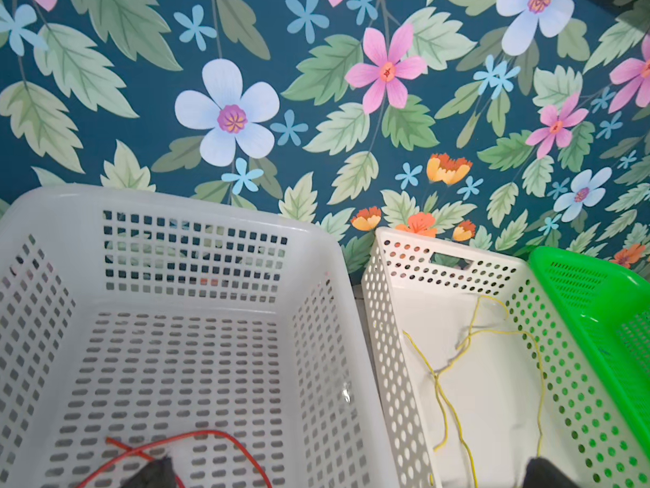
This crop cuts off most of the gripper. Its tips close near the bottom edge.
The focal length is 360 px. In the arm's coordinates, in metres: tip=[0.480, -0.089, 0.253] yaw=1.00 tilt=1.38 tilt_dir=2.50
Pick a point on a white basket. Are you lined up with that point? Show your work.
White basket: at (43, 211)
Spot straight below the gripper: below the picture
Offset right in the picture: about -0.216 m
Offset up in the picture: about 0.203 m
Picture right, in the arm's axes = (cos(yaw), sin(yaw)) = (cos(1.00), sin(1.00)) = (0.540, 0.841)
Picture up, in the arm's axes = (-sin(yaw), cos(yaw)) = (-0.841, 0.540)
Move = offset right * picture right + offset up * picture up = -0.216 * (0.540, 0.841) + 0.203 * (-0.841, 0.540) = (-0.287, -0.072) m
Target = tip + move = (0.480, -0.089) + (-0.287, -0.072) = (0.193, -0.161) m
Distance to move = sqrt((-0.287)^2 + (-0.072)^2) = 0.296 m
Lined up (within 0.02 m)? 0.296 >= 0.02, so no
